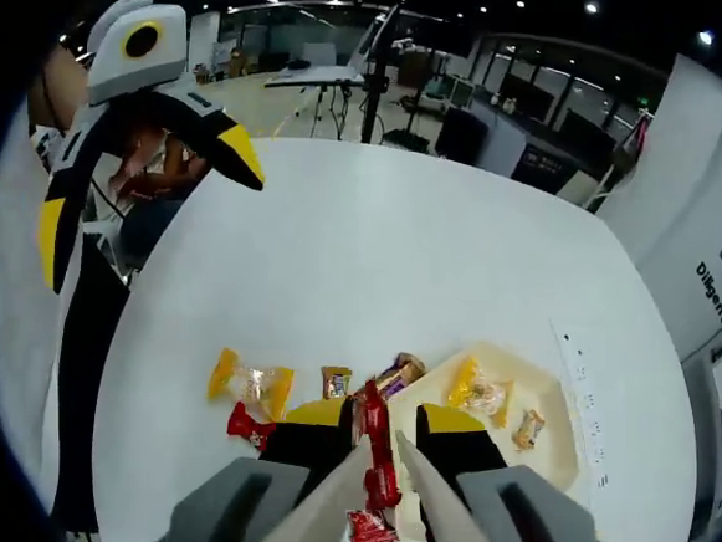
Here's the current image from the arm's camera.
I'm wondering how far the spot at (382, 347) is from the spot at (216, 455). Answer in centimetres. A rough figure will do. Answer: approx. 19 cm
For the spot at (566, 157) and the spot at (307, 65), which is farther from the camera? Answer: the spot at (566, 157)
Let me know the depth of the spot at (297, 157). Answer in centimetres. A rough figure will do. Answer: approx. 48 cm
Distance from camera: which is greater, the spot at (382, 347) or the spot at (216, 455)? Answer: the spot at (382, 347)
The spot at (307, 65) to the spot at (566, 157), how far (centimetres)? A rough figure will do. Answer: approx. 203 cm
